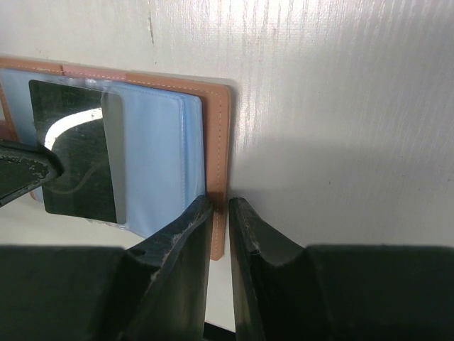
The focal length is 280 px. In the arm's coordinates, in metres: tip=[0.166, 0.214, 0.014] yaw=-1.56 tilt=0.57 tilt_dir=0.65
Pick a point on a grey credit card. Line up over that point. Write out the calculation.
Grey credit card: pixel (68, 113)
Going straight down, the gripper lands at: (220, 202)
Gap right in the image ≈ -0.089 m
Gap up in the image ≈ 0.042 m
Image right, in the arm's axes = (cos(yaw), sin(yaw)) = (cos(-1.56), sin(-1.56)) = (0.011, -1.000)
Image up, in the arm's axes = (-sin(yaw), cos(yaw)) = (1.000, 0.011)
Move = gap right * image right + gap up * image up = -0.089 * (0.011, -1.000) + 0.042 * (1.000, 0.011) = (0.041, 0.089) m
Target = tip + move = (0.166, 0.214) + (0.041, 0.089) = (0.207, 0.303) m
Distance to move = sqrt(0.041^2 + 0.089^2) = 0.098 m
Lined up to begin with (within 0.02 m)? 0.098 >= 0.02, so no
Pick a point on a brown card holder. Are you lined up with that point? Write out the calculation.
Brown card holder: pixel (215, 95)
Going straight down, the gripper lands at: (220, 202)
Gap right in the image ≈ -0.002 m
Gap up in the image ≈ 0.056 m
Image right, in the arm's axes = (cos(yaw), sin(yaw)) = (cos(-1.56), sin(-1.56)) = (0.011, -1.000)
Image up, in the arm's axes = (-sin(yaw), cos(yaw)) = (1.000, 0.011)
Move = gap right * image right + gap up * image up = -0.002 * (0.011, -1.000) + 0.056 * (1.000, 0.011) = (0.056, 0.003) m
Target = tip + move = (0.166, 0.214) + (0.056, 0.003) = (0.222, 0.217) m
Distance to move = sqrt(0.056^2 + 0.003^2) = 0.056 m
Lined up (within 0.02 m)? 0.056 >= 0.02, so no
